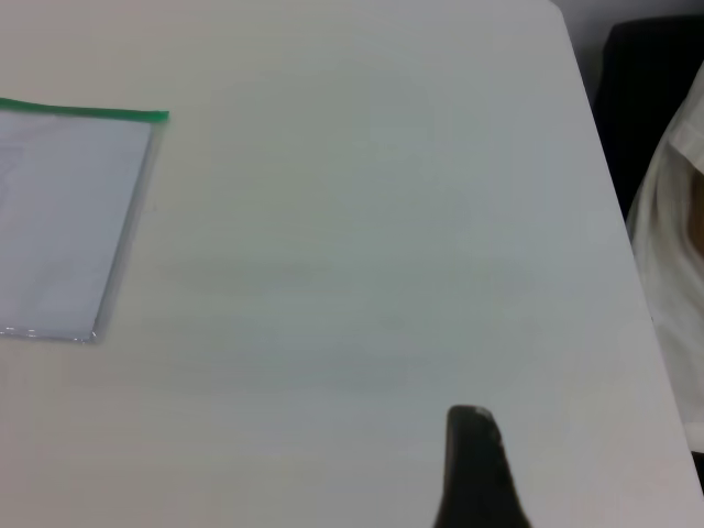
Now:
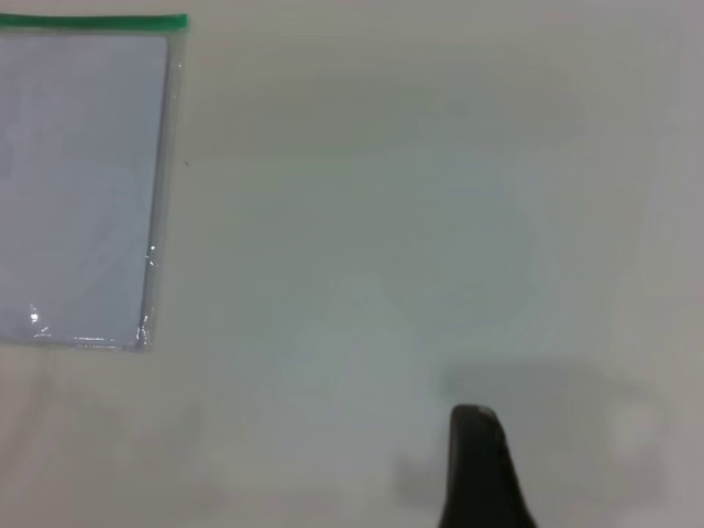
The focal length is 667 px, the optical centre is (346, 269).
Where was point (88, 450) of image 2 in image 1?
[26, 428]
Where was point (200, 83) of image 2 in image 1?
[174, 154]
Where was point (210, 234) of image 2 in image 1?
[168, 258]
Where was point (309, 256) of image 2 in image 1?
[250, 278]
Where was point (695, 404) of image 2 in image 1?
[566, 399]
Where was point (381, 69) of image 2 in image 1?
[316, 156]
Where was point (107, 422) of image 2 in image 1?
[49, 405]
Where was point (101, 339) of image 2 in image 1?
[57, 334]
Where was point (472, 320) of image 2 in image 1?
[384, 330]
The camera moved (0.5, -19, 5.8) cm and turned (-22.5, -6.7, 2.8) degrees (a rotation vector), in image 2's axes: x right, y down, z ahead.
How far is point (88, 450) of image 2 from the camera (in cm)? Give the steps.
In image 1: (26, 428)
Lens distortion: small
With the camera's turn undone = (26, 428) rotated by (22.5, 6.7, -2.8) degrees = (124, 174)
Disparity in y = 174 − 450 = -276 px
Pixels from centre = 174 − 269 = -95 px
Depth = (focal length × move down − pixels from centre × move ahead) / disparity = (667 × (-19) − (-95) × 5.8) / (-276) = (-12673 − (-551)) / (-276) = -12122 / (-276) = 43.9 cm
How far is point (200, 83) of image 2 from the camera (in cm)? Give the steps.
In image 1: (174, 154)
Lens distortion: small
With the camera's turn undone = (174, 154) rotated by (22.5, 6.7, -2.8) degrees = (222, -136)
Disparity in y = -136 − 83 = -219 px
Pixels from centre = -136 − 269 = -405 px
Depth = (focal length × move down − pixels from centre × move ahead) / disparity = (667 × (-19) − (-405) × 5.8) / (-219) = (-12673 − (-2349)) / (-219) = -10324 / (-219) = 47.1 cm
